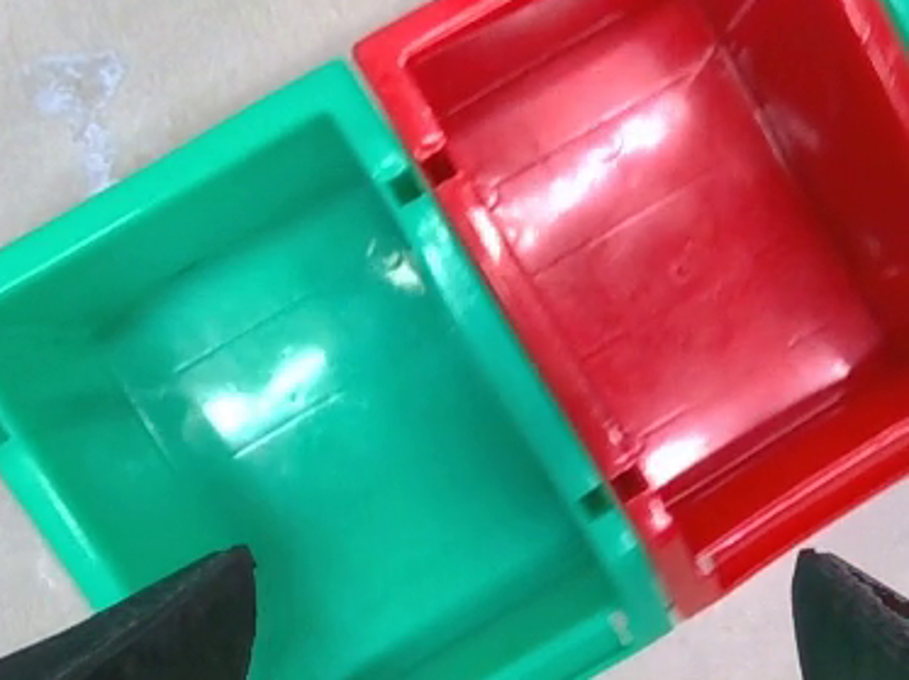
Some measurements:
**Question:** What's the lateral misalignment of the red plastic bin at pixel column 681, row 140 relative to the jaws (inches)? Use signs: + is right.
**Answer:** 1.7

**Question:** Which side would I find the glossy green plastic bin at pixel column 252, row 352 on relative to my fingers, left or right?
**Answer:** left

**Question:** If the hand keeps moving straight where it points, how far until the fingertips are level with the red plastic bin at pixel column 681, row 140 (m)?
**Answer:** 0.188

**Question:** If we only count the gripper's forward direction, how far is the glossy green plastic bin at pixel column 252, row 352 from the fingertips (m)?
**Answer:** 0.131

